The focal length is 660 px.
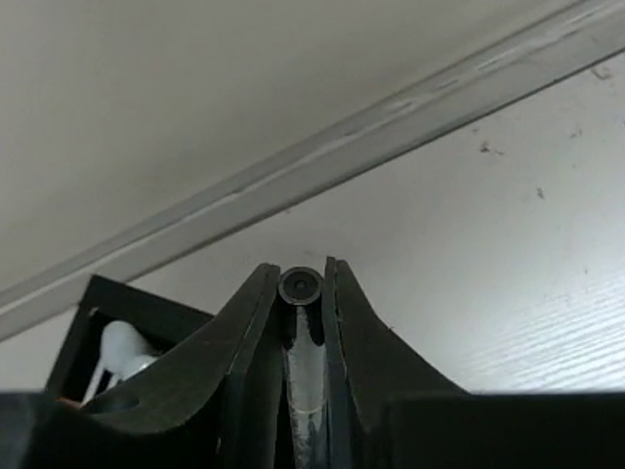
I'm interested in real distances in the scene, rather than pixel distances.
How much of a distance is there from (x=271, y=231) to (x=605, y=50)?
245 mm

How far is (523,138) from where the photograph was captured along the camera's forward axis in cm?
38.9

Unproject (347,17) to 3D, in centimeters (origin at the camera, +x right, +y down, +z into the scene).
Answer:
(2.0, -12.4, 36.8)

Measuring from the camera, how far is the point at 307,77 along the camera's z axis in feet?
1.350

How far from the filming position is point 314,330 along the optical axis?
0.135 metres

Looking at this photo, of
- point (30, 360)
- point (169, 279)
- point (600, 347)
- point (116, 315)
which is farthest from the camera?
point (30, 360)

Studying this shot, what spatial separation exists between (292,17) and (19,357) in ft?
1.116

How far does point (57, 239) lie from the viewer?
507 mm

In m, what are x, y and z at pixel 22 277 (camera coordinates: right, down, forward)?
(-0.240, 0.035, 0.548)

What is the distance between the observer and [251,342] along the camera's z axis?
98mm

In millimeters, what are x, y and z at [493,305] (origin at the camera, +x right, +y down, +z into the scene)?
(101, 40, 367)

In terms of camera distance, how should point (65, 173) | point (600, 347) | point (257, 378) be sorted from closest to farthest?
point (257, 378) < point (600, 347) < point (65, 173)

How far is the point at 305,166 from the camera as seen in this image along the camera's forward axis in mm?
463

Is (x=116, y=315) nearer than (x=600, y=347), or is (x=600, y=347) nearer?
(x=116, y=315)

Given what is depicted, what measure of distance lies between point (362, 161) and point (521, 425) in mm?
413

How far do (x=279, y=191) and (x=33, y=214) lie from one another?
174 millimetres

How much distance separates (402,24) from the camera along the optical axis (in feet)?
1.274

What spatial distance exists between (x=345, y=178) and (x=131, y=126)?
0.142 m

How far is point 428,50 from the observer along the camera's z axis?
16.72 inches

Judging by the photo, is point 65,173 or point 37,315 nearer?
point 65,173

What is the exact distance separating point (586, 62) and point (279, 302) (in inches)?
13.65

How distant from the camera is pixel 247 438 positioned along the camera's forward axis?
88mm

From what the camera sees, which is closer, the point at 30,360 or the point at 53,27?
the point at 53,27
